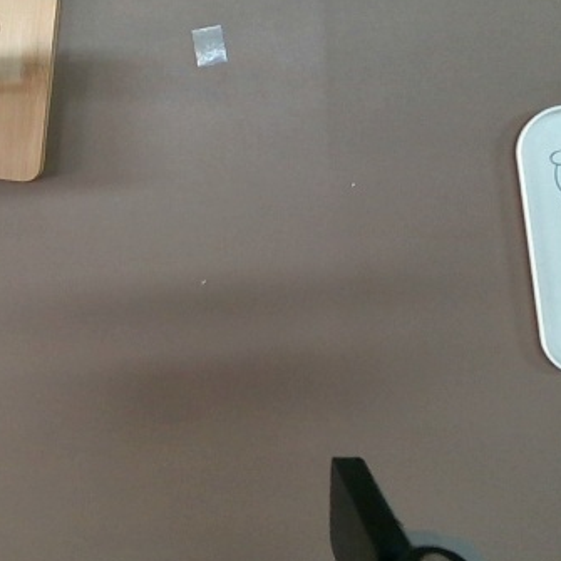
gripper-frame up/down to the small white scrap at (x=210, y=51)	174 mm up
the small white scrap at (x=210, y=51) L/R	right
